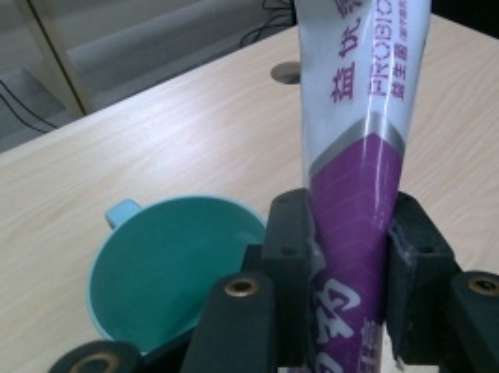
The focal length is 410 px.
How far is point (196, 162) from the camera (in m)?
0.38
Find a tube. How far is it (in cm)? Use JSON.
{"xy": [361, 10], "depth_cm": 9.3}
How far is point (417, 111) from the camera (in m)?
0.42
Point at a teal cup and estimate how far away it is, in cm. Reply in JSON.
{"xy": [179, 240], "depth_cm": 22.0}
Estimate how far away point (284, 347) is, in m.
0.08
